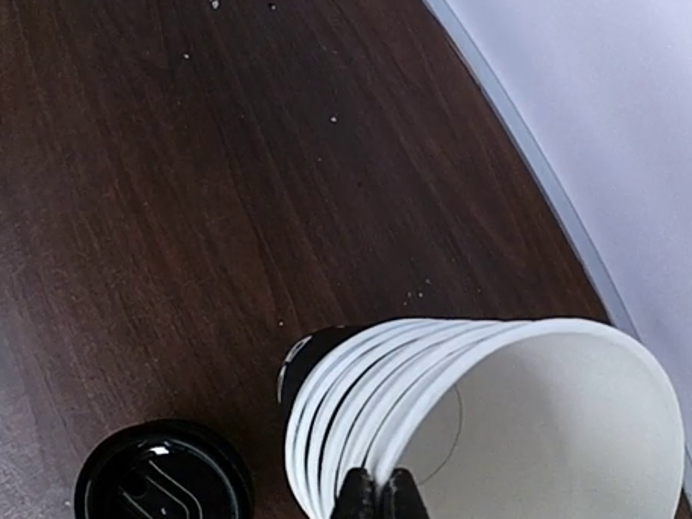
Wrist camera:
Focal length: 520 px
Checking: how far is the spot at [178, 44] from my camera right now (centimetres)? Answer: Roughly 35.5 centimetres from the viewpoint.
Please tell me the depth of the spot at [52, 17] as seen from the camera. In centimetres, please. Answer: Roughly 33.3 centimetres.
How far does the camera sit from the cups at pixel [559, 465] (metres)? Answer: Roughly 0.137 metres.
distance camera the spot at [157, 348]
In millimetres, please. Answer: The spot at [157, 348] sits about 314 millimetres away.
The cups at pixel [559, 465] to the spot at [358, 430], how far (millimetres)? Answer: Roughly 73 millimetres in a straight line.
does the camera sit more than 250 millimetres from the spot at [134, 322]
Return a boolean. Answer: True
